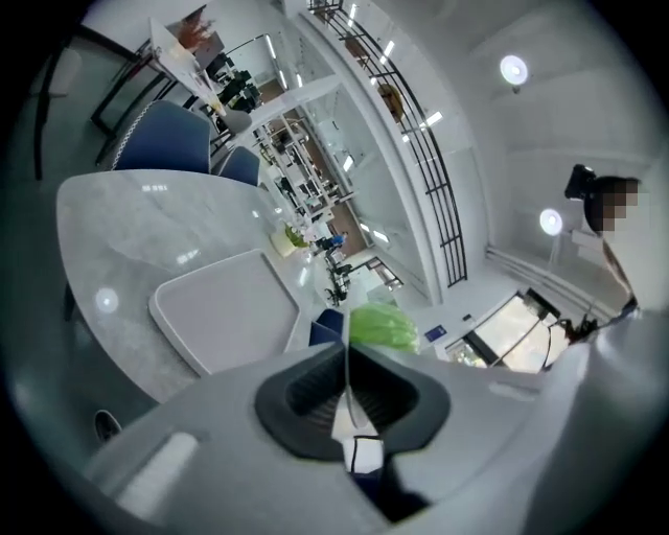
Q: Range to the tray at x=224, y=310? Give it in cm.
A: ~27 centimeters
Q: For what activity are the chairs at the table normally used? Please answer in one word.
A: Sitting
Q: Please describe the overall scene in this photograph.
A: The photograph is a tilted fisheye view of a bright indoor space, with a dark gripper in the foreground near a bright green object. A pale, glossy table holds a shallow, light-coloured tray and has blue chairs beside it. Further tables and equipment, an upper railing and ceiling lights appear in the background, and a person is partly visible at the right.
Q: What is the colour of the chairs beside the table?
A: Dark blue
